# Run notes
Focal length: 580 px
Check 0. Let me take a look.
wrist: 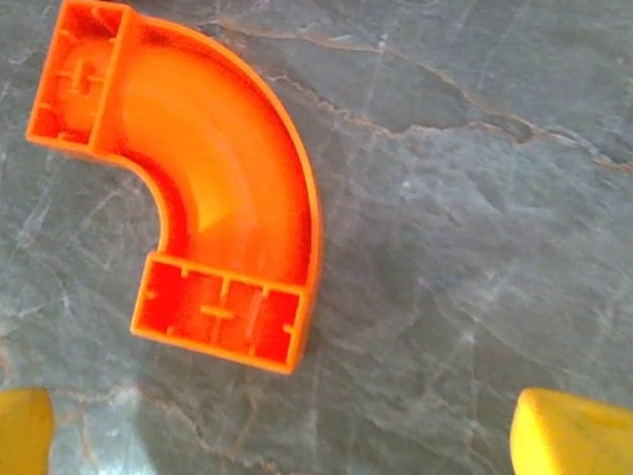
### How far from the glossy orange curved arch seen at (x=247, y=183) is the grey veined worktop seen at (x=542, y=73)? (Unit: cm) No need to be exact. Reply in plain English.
The distance of the grey veined worktop seen at (x=542, y=73) from the glossy orange curved arch seen at (x=247, y=183) is about 7 centimetres.

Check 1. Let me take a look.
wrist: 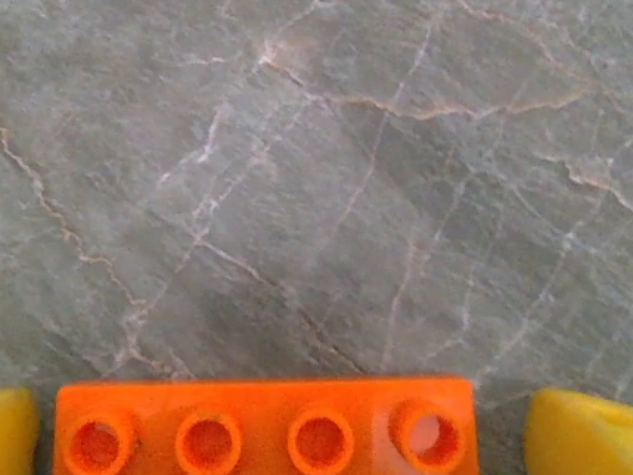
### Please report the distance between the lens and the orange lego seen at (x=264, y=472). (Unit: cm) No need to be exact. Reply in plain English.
Seen from the camera, the orange lego seen at (x=264, y=472) lies at a depth of 9 centimetres.

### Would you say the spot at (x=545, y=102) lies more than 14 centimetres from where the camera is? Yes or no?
No

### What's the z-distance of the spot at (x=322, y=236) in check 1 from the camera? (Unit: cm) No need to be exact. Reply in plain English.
The depth of the spot at (x=322, y=236) in check 1 is 10 centimetres.

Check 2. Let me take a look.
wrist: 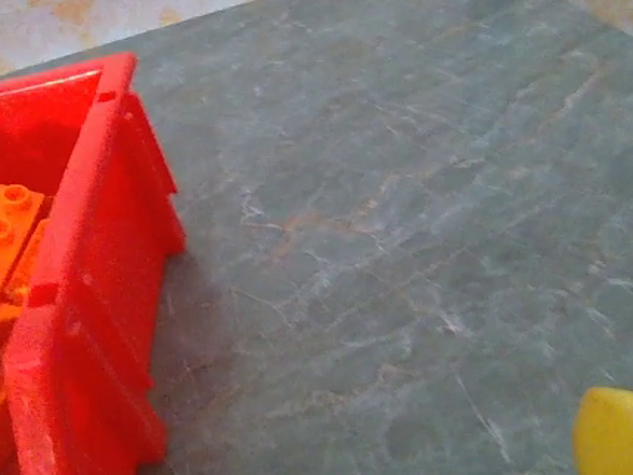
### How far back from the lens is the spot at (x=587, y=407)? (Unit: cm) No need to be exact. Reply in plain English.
The spot at (x=587, y=407) lies at roughly 9 centimetres from the camera.

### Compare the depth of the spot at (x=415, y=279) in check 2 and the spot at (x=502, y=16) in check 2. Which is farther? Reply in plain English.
Measured from the camera, the farther of the spot at (x=415, y=279) in check 2 and the spot at (x=502, y=16) in check 2 is the spot at (x=502, y=16) in check 2.

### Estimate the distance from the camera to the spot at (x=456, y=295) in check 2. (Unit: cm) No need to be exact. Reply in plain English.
The camera sees the spot at (x=456, y=295) in check 2 at a depth of 21 centimetres.

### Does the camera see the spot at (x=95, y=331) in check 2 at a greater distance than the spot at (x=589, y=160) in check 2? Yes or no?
No

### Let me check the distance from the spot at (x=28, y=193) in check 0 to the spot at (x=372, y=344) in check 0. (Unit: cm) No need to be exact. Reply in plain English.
As the crow flies, the spot at (x=28, y=193) in check 0 to the spot at (x=372, y=344) in check 0 is 9 centimetres.

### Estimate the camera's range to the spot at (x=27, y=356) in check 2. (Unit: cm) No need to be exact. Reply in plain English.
The camera is separated from the spot at (x=27, y=356) in check 2 by 12 centimetres.

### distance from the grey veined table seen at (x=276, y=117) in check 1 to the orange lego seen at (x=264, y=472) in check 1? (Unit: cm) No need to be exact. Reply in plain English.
The vector from the grey veined table seen at (x=276, y=117) in check 1 to the orange lego seen at (x=264, y=472) in check 1 has a length of 6 centimetres.

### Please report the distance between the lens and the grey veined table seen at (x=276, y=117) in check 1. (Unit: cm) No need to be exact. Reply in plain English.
The image puts the grey veined table seen at (x=276, y=117) in check 1 at a depth of 10 centimetres.

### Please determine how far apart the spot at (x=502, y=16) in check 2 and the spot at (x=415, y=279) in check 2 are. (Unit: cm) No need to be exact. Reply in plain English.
As the crow flies, the spot at (x=502, y=16) in check 2 to the spot at (x=415, y=279) in check 2 is 22 centimetres.

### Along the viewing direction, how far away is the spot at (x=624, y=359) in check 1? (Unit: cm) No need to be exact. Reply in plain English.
The distance from the camera to the spot at (x=624, y=359) in check 1 is 10 centimetres.

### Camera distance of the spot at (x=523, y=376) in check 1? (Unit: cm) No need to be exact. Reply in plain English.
Measured from the camera, the spot at (x=523, y=376) in check 1 is 10 centimetres away.

